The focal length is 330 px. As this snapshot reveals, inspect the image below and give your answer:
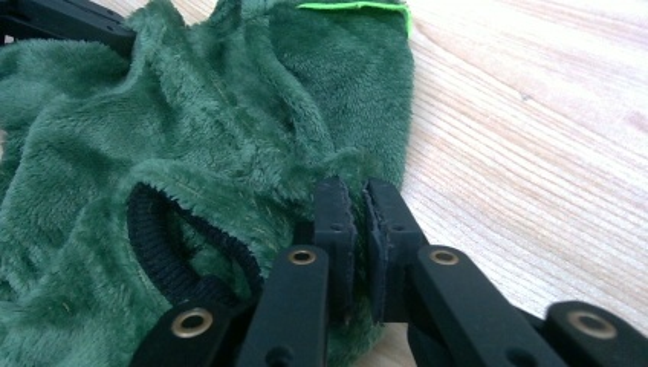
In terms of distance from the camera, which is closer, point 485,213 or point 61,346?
point 61,346

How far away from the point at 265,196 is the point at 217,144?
26 mm

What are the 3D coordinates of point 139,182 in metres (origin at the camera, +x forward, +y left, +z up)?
(0.094, 0.052, 0.000)

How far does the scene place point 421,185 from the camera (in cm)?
11.9

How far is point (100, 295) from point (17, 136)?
0.067 metres

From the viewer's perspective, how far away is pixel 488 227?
0.111 metres

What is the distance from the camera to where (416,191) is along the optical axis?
118 mm

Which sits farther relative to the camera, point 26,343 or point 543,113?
point 543,113

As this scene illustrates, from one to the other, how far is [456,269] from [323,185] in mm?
42

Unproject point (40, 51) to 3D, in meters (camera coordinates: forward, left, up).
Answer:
(0.118, 0.101, 0.047)

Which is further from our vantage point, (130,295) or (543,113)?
(543,113)

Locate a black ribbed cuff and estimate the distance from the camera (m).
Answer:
(156, 253), 0.089 m

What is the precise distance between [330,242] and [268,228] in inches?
0.98

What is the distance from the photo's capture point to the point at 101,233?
9.1 cm

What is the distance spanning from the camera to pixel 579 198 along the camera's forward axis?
111 mm

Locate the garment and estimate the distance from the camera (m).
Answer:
[230,115], 0.109 m

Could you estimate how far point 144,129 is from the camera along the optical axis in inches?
4.45

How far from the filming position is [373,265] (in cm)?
7.9

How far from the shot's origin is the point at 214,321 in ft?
0.183
